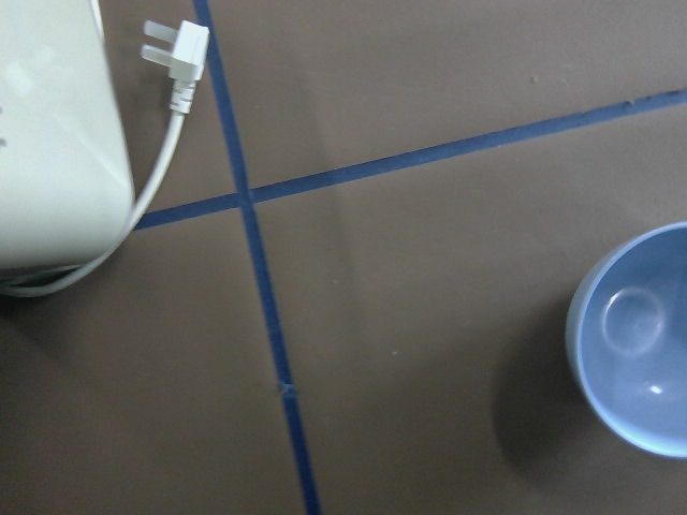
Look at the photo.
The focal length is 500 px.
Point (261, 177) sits 0.34 m from the camera.
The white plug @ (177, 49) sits 0.30 m from the camera.
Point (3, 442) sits 0.35 m from the camera.
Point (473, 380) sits 0.34 m from the camera.
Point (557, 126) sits 0.34 m from the camera.
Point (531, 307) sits 0.34 m from the camera.
